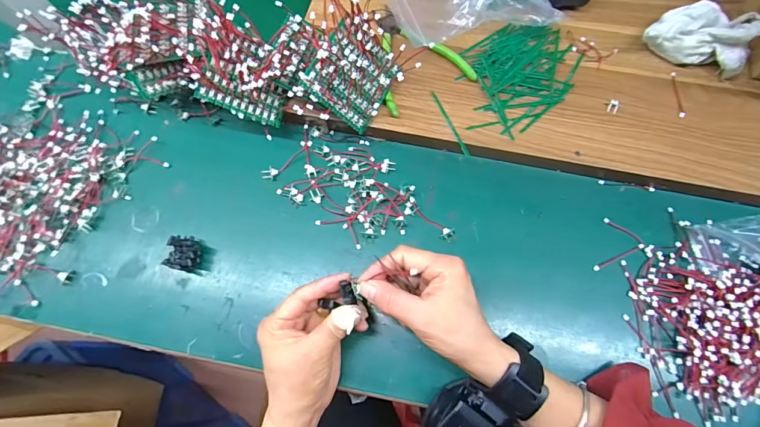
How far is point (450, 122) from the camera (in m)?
0.414
